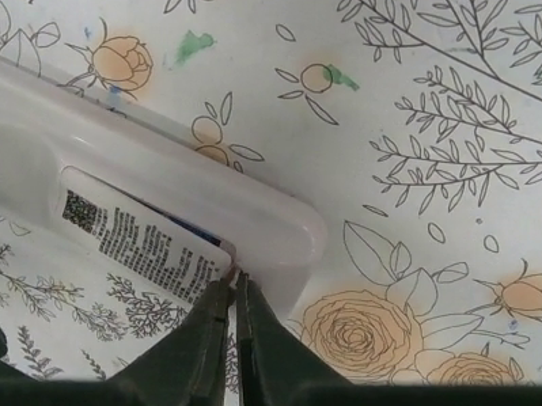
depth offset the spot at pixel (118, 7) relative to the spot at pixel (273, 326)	4.4 centimeters
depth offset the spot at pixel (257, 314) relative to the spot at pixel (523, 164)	-3.3 centimeters
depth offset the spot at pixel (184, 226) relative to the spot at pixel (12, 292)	-6.0 centimeters
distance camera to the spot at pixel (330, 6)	13.9 centimeters
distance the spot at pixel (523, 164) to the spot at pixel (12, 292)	18.9 centimeters
